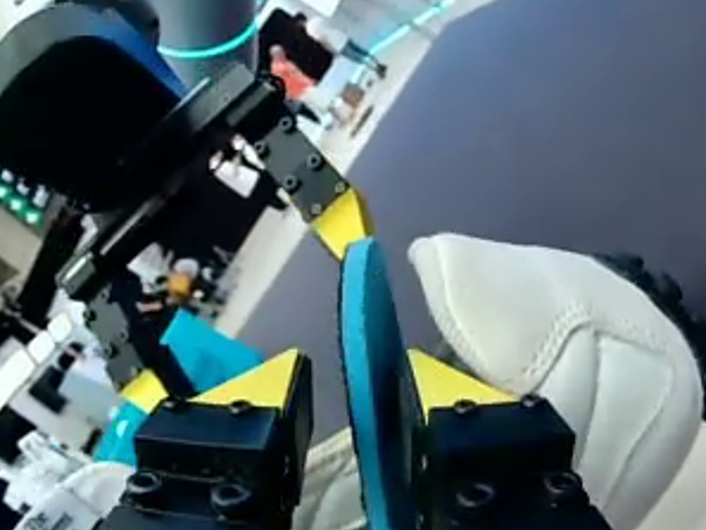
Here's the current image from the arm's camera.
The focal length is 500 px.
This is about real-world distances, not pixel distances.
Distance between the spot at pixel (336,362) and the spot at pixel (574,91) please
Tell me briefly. ~32.3 cm
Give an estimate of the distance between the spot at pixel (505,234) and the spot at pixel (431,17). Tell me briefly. Best guess: 520.2 cm.
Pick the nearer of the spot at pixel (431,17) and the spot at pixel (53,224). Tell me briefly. Going with the spot at pixel (431,17).
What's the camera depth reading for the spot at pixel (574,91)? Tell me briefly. Close to 33.7 cm.
